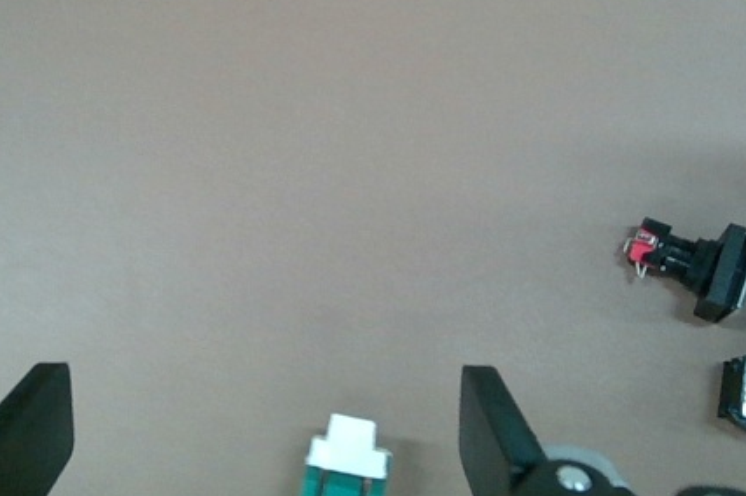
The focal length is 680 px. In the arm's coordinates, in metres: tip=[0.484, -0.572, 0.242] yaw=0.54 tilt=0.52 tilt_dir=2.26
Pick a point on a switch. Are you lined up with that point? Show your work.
Switch: at (341, 491)
Where the gripper would land: (323, 428)
Error right in the picture ≈ 0.009 m
Error up in the picture ≈ -0.028 m
Picture right, in the arm's axes = (cos(yaw), sin(yaw)) = (cos(0.54), sin(0.54)) = (0.858, 0.514)
Picture up, in the arm's axes = (-sin(yaw), cos(yaw)) = (-0.514, 0.858)
Move = error right × picture right + error up × picture up = 0.009 × (0.858, 0.514) + (-0.028) × (-0.514, 0.858) = (0.022, -0.019) m
Goal = tip + move = (0.484, -0.572) + (0.022, -0.019) = (0.506, -0.591) m
Distance to move = √(0.022² + (-0.019)²) = 0.029 m
Lined up (within 0.02 m)? 0.029 ≥ 0.02, so no
